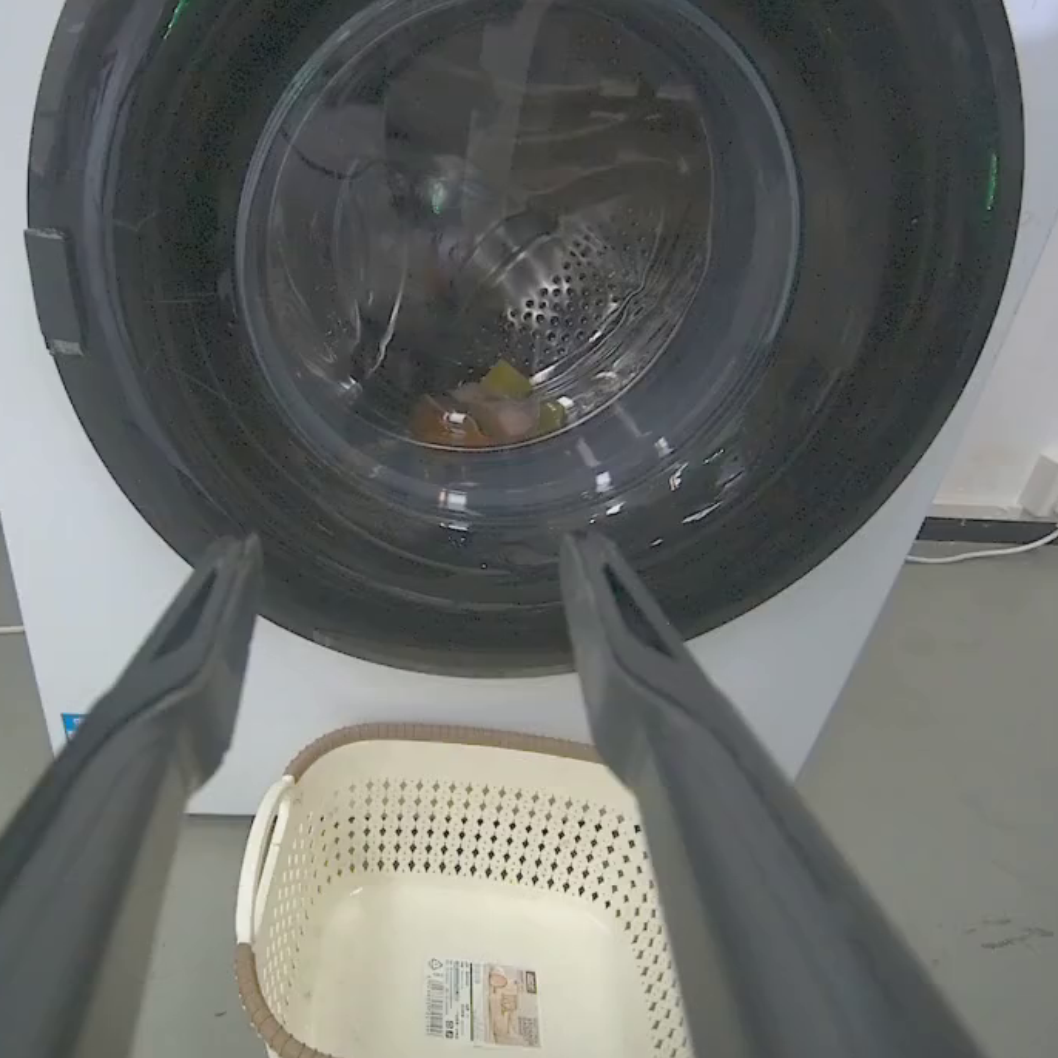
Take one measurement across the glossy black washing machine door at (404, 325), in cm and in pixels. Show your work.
Physical size ≈ 49.4 cm
Edges: (39, 325), (989, 325)
Size in the image = 989 - 39 = 950 px
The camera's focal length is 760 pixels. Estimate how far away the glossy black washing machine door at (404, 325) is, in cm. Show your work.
Distance from the camera = focal length × physical size / size in the image = 760 × 49.4 / 950 = 39.5 cm
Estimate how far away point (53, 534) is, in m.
0.487
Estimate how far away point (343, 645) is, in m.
0.494
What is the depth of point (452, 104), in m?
0.399
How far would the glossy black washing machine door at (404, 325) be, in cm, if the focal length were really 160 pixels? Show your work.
Distance from the camera = focal length × physical size / size in the image = 160 × 49.4 / 950 = 8.3 cm
